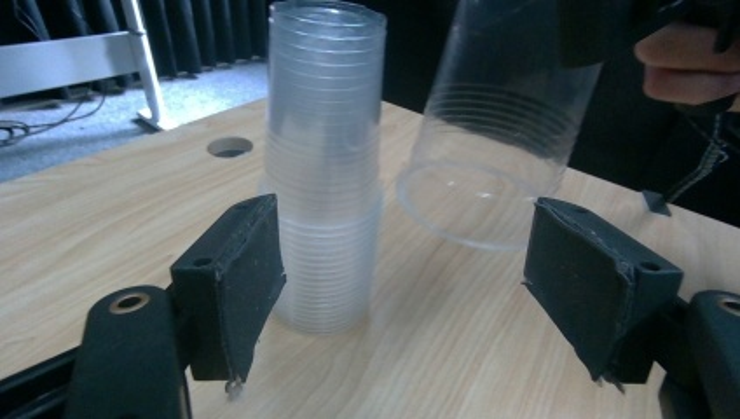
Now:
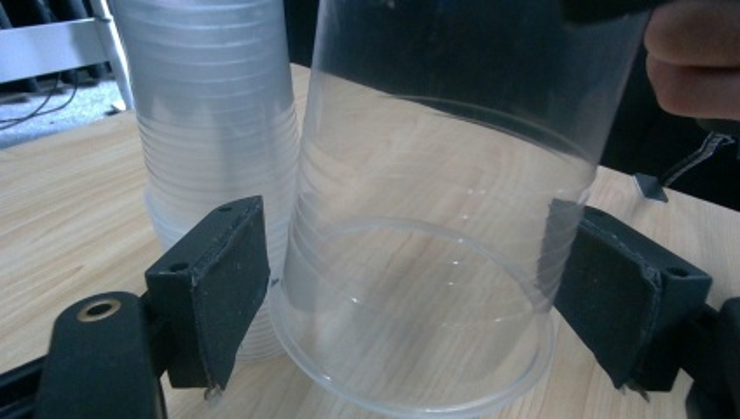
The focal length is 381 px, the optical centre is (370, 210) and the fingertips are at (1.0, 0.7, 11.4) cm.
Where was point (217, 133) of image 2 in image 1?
[324, 144]
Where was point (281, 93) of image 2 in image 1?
[373, 112]
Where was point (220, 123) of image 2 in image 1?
[328, 134]
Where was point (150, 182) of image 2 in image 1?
[266, 182]
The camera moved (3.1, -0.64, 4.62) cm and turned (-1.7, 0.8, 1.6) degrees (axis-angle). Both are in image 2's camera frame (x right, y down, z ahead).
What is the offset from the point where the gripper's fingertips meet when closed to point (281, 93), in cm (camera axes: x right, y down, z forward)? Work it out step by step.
Same point in image 1: (373, 112)
Lens distortion: small
Without the rotation = (373, 112) rotated by (1.7, -0.8, -1.6) degrees = (365, 100)
Shift in x = 365 - 281 = 84 px
Pixels from centre = 365 - 370 = -5 px
Depth = (focal length * move right - pixels from centre * move ahead) / shift = (381 * 3.1 - (-5) * 4.62) / 84 = (1181.1 - (-23.1)) / 84 = 1204.2 / 84 = 14.3 cm
Right of the camera = (x - centre x) * depth / focal length = (281 - 370) * 14.3 / 381 = -3.3 cm
Down from the camera = (y - centre y) * depth / focal length = (93 - 210) * 14.3 / 381 = -4.4 cm
Offset = (right, down, depth) - fingertips = (-3.3, -4.4, 14.3) - (1.0, 0.7, 11.4) = (-4.3, -5.1, 2.9) cm
Between the fingers? no
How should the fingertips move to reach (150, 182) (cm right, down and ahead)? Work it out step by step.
Same point in image 1: (266, 182)
Lens distortion: small
Without the rotation = (266, 182) rotated by (1.7, -0.8, -1.6) degrees = (259, 173)
Shift in x = 259 - 150 = 109 px
Pixels from centre = 259 - 370 = -111 px
Depth = (focal length * move right - pixels from centre * move ahead) / shift = (381 * 3.1 - (-111) * 4.62) / 109 = (1181.1 - (-512.82)) / 109 = 1693.92 / 109 = 15.5 cm
Right of the camera = (x - centre x) * depth / focal length = (150 - 370) * 15.5 / 381 = -9.0 cm
Down from the camera = (y - centre y) * depth / focal length = (182 - 210) * 15.5 / 381 = -1.1 cm
Offset = (right, down, depth) - fingertips = (-9.0, -1.1, 15.5) - (1.0, 0.7, 11.4) = (-10.0, -1.8, 4.1) cm
Between the fingers? no
